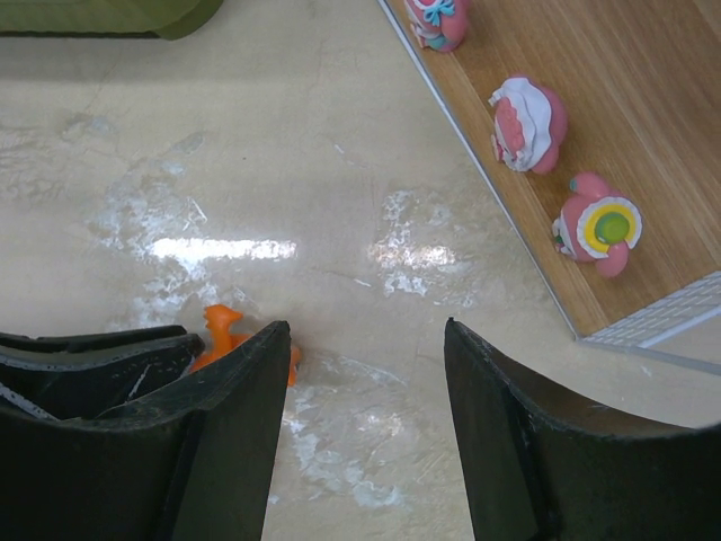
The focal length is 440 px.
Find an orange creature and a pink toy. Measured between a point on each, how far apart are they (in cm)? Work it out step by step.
Orange creature: at (221, 316), depth: about 30.0 cm
Pink toy: at (532, 118), depth: about 23.8 cm
Gap across the image: about 21.9 cm
Depth gap = 30.0 - 23.8 = 6.2 cm
Distance = sqrt(gap across the image^2 + depth gap^2) = sqrt(21.9^2 + 6.2^2) = 22.8 cm
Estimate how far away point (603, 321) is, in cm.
28.1
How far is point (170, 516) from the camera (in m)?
0.067
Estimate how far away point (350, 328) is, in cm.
31.3
